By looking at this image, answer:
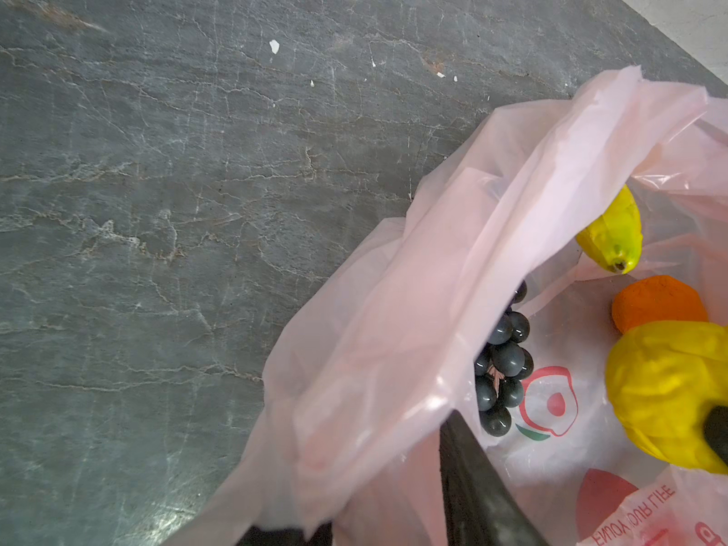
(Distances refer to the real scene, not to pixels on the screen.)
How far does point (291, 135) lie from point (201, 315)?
116mm

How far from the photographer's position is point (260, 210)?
0.617 ft

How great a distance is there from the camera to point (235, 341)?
0.560 ft

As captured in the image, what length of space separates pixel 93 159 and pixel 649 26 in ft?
1.978

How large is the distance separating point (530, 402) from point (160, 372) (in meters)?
0.218

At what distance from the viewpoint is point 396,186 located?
21.3 centimetres

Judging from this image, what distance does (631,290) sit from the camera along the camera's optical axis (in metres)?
0.210

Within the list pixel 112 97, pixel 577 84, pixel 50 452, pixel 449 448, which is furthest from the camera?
pixel 577 84

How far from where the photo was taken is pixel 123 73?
0.187m

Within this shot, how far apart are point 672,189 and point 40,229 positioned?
35.9 centimetres

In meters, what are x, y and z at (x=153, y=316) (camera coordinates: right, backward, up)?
(-0.104, -0.165, -0.020)

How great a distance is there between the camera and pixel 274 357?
17.2 centimetres

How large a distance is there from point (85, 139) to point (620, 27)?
53.7 centimetres

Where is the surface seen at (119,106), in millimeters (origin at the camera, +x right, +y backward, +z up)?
(-136, -182, 88)

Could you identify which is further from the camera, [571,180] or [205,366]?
[205,366]

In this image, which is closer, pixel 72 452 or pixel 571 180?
pixel 571 180

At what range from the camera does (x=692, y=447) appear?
0.118 m

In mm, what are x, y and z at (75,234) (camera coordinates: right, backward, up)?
(-141, -165, 18)

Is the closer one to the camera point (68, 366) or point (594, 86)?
point (594, 86)

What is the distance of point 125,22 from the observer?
0.635 ft

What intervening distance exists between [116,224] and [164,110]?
69 millimetres

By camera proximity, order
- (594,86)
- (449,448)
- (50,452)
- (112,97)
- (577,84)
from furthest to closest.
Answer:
(577,84), (112,97), (50,452), (594,86), (449,448)

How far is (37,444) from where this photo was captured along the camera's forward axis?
0.479 feet
